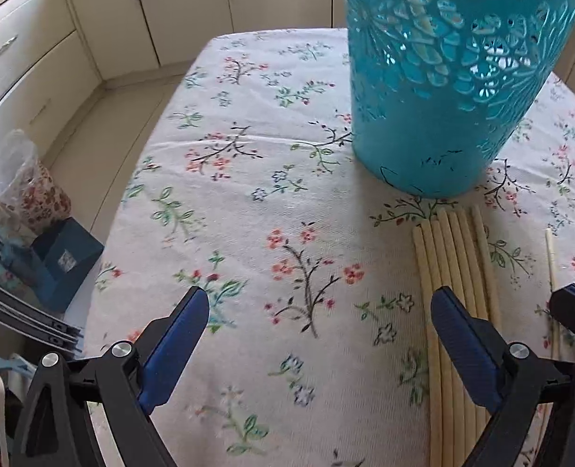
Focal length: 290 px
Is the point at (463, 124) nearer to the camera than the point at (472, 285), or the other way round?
The point at (463, 124).
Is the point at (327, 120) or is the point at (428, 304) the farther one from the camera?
The point at (327, 120).
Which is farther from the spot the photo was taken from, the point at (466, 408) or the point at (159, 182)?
The point at (159, 182).
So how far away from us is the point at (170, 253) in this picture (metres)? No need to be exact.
0.16 meters.
